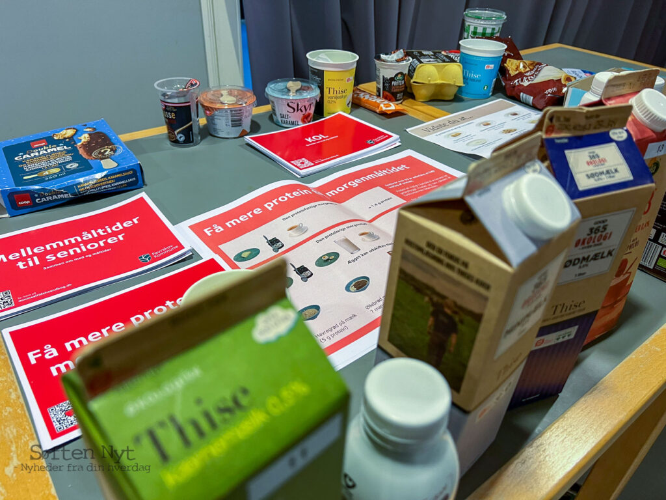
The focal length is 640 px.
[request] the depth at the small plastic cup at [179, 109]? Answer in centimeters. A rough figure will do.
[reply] About 86cm.
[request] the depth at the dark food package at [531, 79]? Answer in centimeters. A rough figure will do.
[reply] About 108cm.
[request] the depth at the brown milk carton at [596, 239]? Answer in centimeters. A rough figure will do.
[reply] About 44cm.
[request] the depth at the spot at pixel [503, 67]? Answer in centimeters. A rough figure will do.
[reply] About 113cm.
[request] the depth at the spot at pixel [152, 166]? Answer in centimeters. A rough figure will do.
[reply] About 84cm.
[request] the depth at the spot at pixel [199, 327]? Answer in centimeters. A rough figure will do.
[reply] About 33cm.
